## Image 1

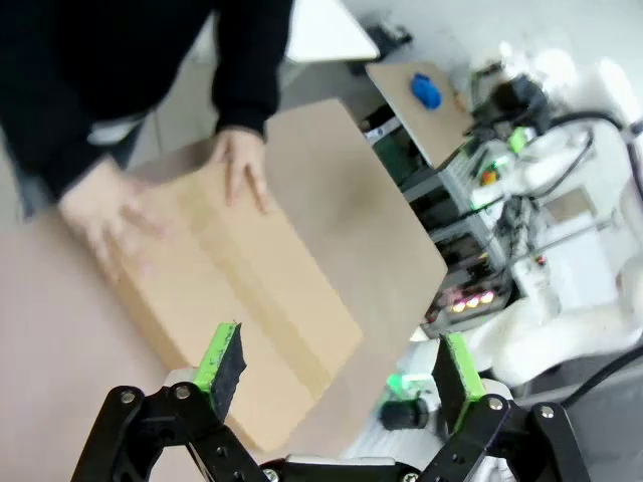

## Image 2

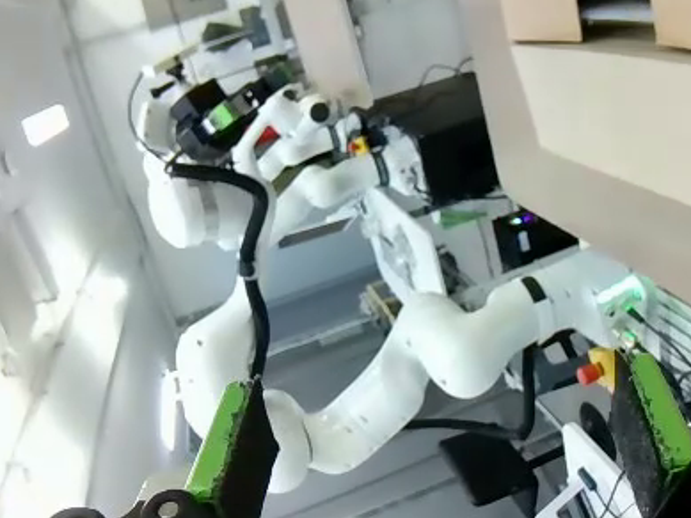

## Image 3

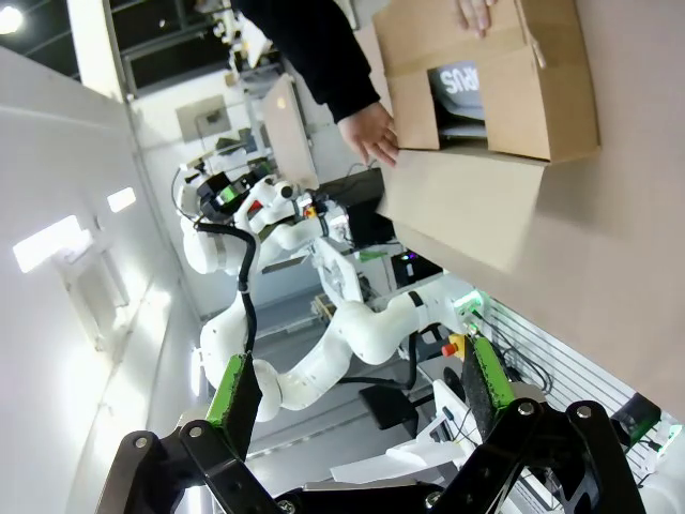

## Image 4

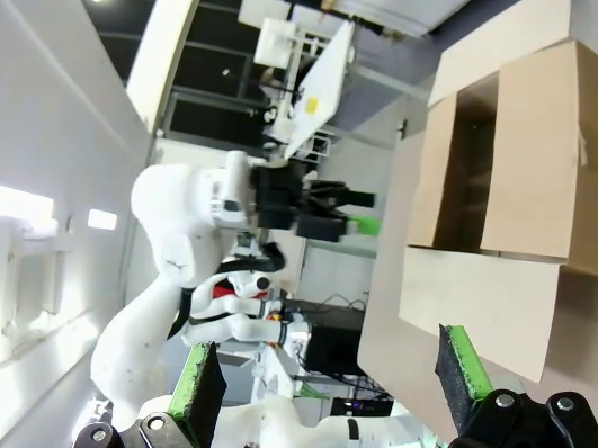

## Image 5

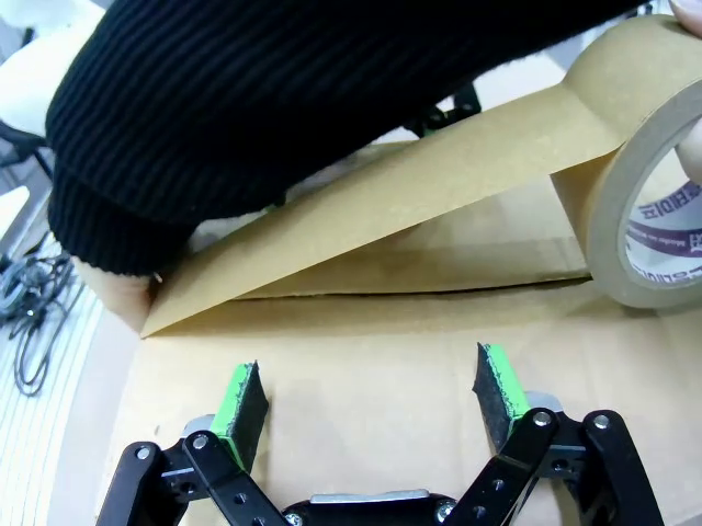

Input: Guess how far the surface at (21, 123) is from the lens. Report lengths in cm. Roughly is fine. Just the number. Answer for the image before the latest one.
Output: 213
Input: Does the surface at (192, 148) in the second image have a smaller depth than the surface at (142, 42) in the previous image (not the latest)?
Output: yes
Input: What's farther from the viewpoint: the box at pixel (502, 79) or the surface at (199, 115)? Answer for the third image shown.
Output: surface at (199, 115)
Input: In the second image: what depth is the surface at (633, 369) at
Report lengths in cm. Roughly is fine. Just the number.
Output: 12
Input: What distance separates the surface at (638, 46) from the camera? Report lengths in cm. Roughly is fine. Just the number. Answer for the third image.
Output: 27
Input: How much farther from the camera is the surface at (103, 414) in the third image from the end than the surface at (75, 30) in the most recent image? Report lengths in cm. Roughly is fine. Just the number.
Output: 170
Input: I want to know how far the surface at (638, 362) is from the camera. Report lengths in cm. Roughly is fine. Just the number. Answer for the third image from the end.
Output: 42
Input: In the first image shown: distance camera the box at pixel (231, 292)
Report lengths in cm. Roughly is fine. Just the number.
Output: 46
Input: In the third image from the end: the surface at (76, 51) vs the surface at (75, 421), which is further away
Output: surface at (76, 51)
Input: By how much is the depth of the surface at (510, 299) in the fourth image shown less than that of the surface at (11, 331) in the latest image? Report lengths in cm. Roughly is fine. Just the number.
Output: 14
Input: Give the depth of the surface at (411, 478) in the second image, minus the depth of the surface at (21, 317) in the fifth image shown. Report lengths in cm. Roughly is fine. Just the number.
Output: 340
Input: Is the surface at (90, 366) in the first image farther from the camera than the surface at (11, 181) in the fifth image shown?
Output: no
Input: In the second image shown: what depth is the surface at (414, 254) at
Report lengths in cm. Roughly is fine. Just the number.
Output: 231
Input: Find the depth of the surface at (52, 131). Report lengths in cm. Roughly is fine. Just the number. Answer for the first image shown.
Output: 32
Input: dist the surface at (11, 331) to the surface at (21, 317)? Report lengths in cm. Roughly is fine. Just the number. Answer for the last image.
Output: 4
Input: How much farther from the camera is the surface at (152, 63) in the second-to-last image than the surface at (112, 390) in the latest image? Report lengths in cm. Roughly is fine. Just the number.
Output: 544
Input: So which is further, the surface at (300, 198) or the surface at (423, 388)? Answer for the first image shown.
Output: surface at (423, 388)
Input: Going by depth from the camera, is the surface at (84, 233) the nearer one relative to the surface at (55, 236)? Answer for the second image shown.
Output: no
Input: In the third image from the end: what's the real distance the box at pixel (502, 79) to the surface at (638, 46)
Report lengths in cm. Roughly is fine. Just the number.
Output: 16
